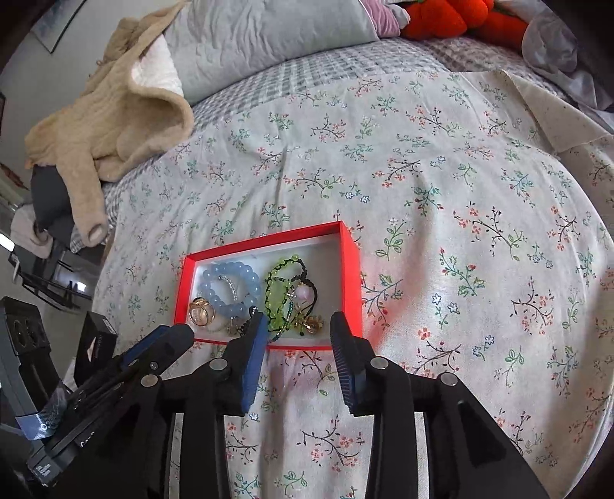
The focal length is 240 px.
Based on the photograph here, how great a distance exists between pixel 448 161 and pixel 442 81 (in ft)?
0.63

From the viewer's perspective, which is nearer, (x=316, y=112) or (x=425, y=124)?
(x=425, y=124)

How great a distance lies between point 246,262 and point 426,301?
0.17 m

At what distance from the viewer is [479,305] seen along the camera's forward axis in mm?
156

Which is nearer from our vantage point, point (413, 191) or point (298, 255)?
point (298, 255)

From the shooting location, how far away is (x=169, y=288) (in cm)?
31.4

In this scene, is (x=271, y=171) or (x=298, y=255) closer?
(x=298, y=255)

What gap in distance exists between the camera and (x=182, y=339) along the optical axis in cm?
13.5

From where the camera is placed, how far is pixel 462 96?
0.24 m

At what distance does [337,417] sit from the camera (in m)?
0.17

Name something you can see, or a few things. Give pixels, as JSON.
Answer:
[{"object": "blue bead bracelet", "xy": [226, 280]}, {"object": "green bead bracelet", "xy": [278, 291]}, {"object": "beige garment", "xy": [111, 114]}, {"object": "gold ring", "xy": [202, 311]}]

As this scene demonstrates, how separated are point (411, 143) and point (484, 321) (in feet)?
0.78

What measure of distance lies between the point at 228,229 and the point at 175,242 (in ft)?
0.39

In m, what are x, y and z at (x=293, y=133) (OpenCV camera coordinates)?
(-0.011, -0.207, 0.349)

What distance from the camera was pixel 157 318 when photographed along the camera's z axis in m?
0.30

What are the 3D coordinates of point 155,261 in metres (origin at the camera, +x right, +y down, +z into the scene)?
(-0.248, 0.004, 0.352)

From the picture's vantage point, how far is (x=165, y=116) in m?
0.53

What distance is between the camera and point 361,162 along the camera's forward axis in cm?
27.2
